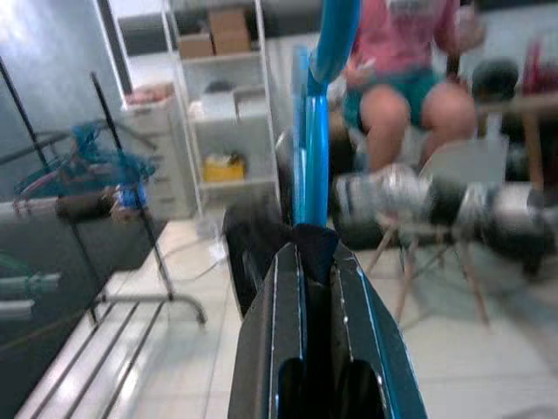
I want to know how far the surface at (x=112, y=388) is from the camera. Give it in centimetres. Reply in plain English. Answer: Maybe 114.7 cm.
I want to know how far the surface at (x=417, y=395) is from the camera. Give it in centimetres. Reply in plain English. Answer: Maybe 6.2 cm.
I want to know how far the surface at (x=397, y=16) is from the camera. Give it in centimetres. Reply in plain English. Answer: Maybe 113.6 cm.
